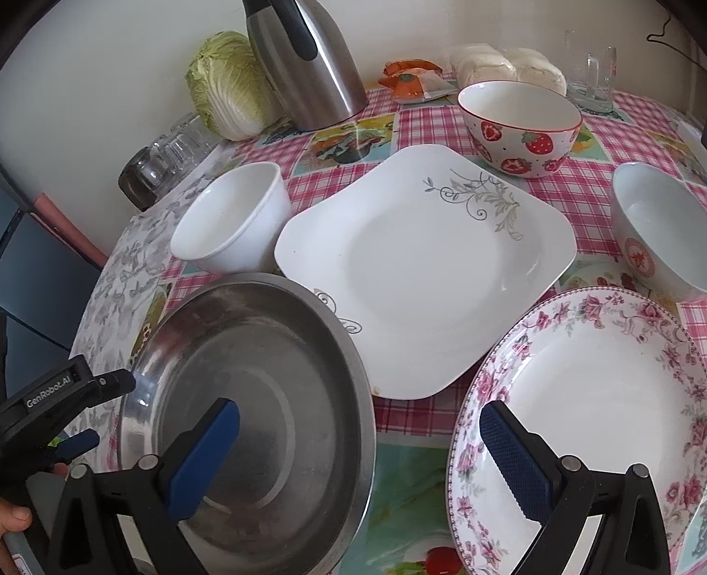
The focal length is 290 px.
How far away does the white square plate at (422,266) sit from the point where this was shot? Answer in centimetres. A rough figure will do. About 19 centimetres.
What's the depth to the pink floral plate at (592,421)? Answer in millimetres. About 104 millimetres.
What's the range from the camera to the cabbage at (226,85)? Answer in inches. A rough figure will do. About 13 inches.
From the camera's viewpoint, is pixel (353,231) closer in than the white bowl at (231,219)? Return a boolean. True
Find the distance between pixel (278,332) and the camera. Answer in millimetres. About 203 millimetres.
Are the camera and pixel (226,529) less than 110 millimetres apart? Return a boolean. False
